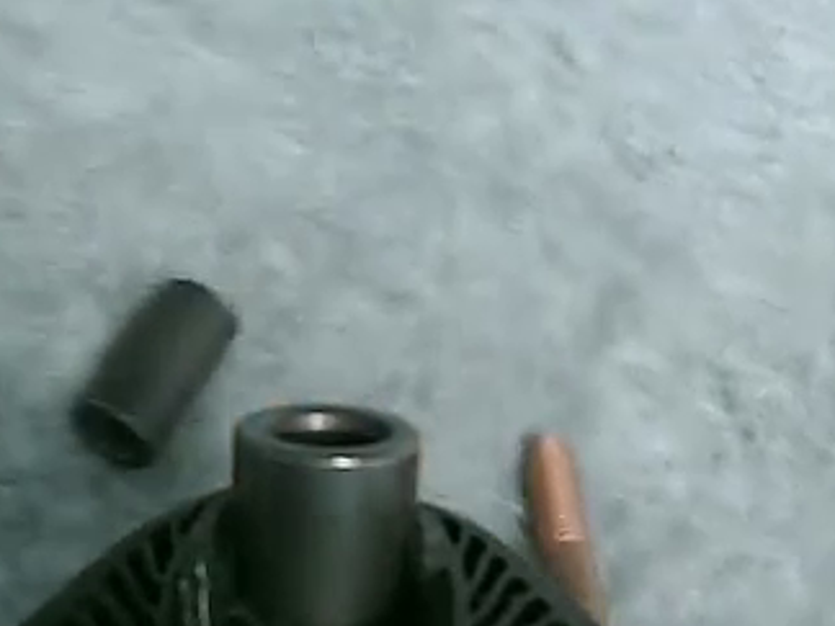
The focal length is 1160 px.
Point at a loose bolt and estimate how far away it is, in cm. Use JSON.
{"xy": [560, 521], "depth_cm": 21.2}
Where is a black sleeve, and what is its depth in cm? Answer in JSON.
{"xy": [323, 578], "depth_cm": 11.3}
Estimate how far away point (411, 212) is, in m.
0.263
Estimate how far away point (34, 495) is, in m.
0.201
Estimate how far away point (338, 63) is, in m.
0.290
